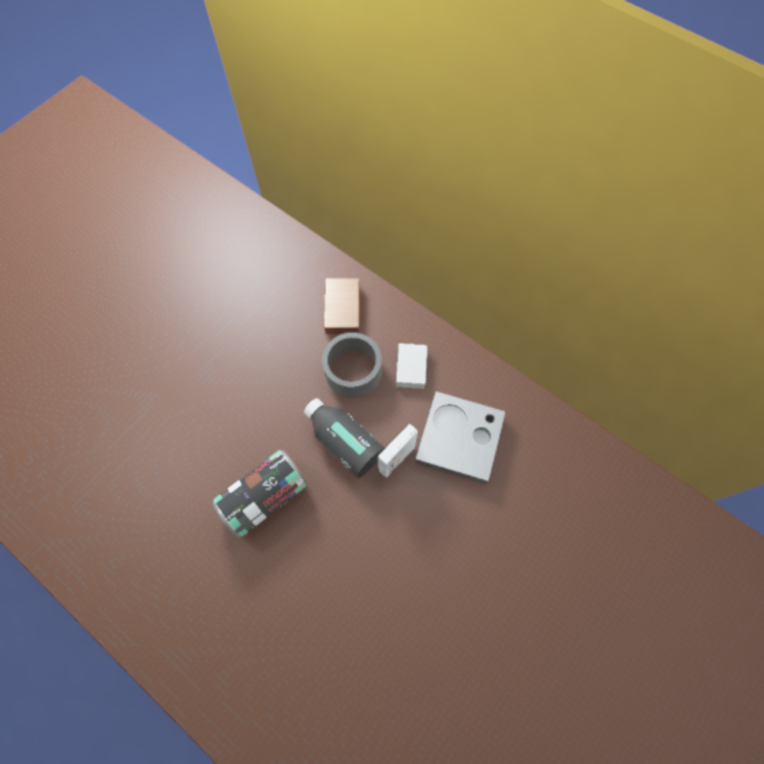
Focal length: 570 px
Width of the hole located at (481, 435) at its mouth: 3 cm
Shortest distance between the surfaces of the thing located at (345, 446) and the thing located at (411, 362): 9 cm
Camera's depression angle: 68 degrees
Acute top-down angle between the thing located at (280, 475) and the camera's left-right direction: 39 degrees
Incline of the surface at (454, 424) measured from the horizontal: 1 degree
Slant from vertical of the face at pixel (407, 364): 90 degrees
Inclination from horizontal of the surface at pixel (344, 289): 0 degrees
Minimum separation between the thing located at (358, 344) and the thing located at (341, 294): 2 cm
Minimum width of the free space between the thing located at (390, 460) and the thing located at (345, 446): 1 cm
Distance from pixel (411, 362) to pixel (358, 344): 9 cm
